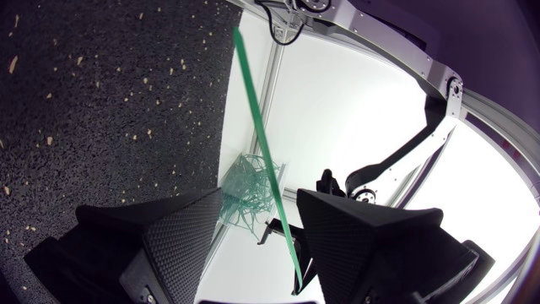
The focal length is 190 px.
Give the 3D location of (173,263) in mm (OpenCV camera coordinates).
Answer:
(-34, 46, 57)

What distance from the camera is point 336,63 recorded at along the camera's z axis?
614 mm

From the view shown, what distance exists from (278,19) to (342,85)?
35.3cm

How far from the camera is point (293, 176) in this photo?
2.874ft

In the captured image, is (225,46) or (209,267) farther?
(209,267)

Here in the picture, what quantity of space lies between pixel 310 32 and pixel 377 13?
92.43 inches

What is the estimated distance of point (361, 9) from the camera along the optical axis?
1878 millimetres

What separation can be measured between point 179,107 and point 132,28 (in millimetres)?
124

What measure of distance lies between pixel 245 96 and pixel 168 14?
14.64 inches

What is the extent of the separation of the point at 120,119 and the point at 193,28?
13.2 centimetres

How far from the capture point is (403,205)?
69.3 centimetres

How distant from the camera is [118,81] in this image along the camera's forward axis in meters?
0.119

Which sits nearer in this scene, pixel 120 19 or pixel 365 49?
pixel 120 19

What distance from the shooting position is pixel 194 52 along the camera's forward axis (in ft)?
0.685

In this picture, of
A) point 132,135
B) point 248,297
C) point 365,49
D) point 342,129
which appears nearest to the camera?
point 132,135

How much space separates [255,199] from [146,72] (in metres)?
0.412

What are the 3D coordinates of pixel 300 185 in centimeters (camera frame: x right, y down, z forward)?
(18.4, 20.4, 88.7)

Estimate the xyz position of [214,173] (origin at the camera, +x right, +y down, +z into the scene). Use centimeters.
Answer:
(-11.0, 7.2, 43.3)

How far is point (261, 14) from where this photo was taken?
0.329 metres

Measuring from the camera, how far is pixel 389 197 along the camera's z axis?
0.755 m

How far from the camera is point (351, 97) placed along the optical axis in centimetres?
65.2

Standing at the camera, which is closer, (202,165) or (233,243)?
(202,165)

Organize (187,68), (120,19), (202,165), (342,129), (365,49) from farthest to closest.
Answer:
(342,129)
(365,49)
(202,165)
(187,68)
(120,19)
